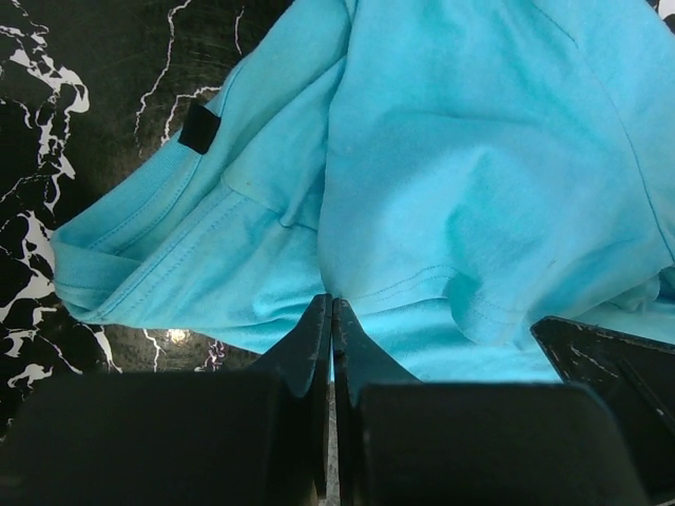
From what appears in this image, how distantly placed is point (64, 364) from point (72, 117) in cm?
12.1

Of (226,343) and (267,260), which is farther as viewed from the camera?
(226,343)

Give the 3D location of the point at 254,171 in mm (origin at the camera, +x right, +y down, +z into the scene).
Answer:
(-33, -34, 162)

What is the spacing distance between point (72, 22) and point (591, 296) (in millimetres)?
253

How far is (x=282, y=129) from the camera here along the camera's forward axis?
0.525 ft

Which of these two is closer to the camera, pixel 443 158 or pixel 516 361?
pixel 443 158

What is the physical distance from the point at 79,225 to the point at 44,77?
0.060 metres

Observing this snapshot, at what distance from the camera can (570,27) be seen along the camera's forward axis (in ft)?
0.552

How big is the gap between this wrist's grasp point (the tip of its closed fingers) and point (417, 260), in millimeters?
50

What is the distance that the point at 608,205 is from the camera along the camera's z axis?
184mm

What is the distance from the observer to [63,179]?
176 millimetres

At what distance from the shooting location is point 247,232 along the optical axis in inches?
6.75

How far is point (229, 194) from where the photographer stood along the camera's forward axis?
16.4 cm

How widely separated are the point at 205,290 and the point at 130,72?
0.310 ft

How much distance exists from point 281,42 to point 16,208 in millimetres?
137

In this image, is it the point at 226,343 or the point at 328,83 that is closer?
the point at 328,83

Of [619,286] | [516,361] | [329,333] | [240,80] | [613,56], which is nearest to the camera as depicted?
[329,333]

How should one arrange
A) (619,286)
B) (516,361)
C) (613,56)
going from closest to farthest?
(613,56), (619,286), (516,361)

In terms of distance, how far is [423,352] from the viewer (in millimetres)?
208

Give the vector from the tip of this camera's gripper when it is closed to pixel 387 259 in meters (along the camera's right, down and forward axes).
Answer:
(0.022, -0.018, 0.025)

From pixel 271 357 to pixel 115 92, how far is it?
141mm

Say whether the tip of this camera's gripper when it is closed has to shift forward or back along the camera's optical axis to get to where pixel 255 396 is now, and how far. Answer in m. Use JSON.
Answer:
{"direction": "back", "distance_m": 0.109}

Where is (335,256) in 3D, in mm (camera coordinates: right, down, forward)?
(-1, 0, 168)

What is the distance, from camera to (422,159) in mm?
161

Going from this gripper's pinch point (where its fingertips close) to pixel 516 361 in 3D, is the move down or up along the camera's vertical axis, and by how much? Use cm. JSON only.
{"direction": "down", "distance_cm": 3.7}

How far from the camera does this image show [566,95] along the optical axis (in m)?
0.172

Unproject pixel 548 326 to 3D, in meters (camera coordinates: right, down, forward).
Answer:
(0.099, 0.033, 0.192)
